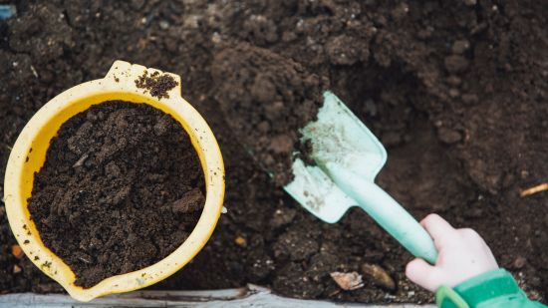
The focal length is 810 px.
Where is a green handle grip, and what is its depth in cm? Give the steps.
Position in the image: (386, 212)
Endpoints: (328, 163), (436, 257)
Apparent size = sqrt((436 - 328)**2 + (257 - 163)**2) = 143 px
Physical size ~ 10.9 cm
Depth = focal length * physical size / apparent size = 810 * 10.9 / 143 = 61.7 cm
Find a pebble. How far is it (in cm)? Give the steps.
Position in the image: (379, 276)
Endpoints: (363, 264), (395, 288)
Apparent size = sqrt((395 - 363)**2 + (288 - 264)**2) = 40 px
Physical size ~ 3.3 cm
Depth = focal length * physical size / apparent size = 810 * 3.3 / 40 = 66.8 cm
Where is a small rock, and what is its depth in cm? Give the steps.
Position in the image: (348, 280)
Endpoints: (331, 276), (363, 283)
Apparent size = sqrt((363 - 331)**2 + (283 - 276)**2) = 33 px
Physical size ~ 2.7 cm
Depth = focal length * physical size / apparent size = 810 * 2.7 / 33 = 66.3 cm
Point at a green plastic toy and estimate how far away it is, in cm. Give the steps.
Position in the image: (352, 177)
Endpoints: (308, 124), (433, 263)
Apparent size = sqrt((433 - 308)**2 + (263 - 124)**2) = 187 px
Physical size ~ 15.4 cm
Depth = focal length * physical size / apparent size = 810 * 15.4 / 187 = 66.7 cm
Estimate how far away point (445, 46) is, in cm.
70.7
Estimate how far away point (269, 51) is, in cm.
67.3
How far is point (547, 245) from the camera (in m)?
0.687
